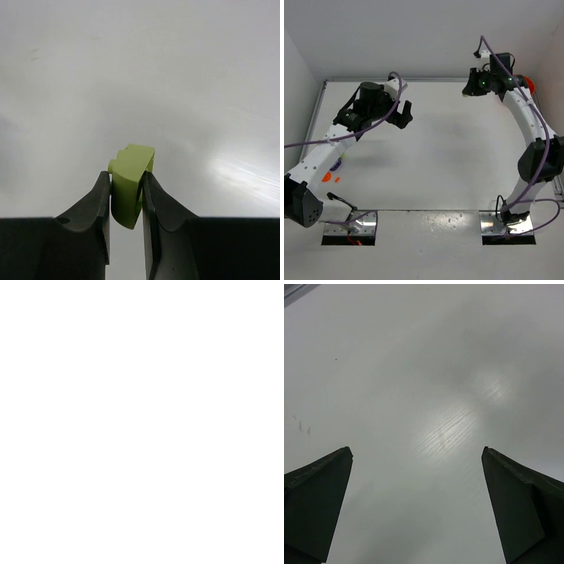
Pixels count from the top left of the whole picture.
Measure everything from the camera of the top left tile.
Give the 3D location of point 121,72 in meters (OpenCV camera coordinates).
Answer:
(-0.034, -0.121, 0.411)

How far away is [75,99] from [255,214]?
0.36 metres

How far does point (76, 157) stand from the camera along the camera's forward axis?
425mm

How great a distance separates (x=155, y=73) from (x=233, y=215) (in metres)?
0.26

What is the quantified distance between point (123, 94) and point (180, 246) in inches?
15.05

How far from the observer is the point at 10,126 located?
0.46 meters

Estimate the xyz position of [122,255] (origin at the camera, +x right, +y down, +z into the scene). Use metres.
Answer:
(-0.030, 0.203, 0.396)

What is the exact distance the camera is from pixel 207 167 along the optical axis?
1.213 feet

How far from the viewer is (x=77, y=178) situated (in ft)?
1.39

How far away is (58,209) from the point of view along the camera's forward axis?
1.408ft

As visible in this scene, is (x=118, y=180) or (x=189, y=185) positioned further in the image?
(x=189, y=185)

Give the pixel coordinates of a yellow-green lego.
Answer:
(131,178)

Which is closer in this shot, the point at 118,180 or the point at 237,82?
the point at 118,180

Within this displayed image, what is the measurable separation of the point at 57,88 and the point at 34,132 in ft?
0.33

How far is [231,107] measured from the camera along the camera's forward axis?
1.198 feet

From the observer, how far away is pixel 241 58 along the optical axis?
0.36 metres

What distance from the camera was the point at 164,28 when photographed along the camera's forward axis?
396mm

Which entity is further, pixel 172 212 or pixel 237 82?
pixel 237 82
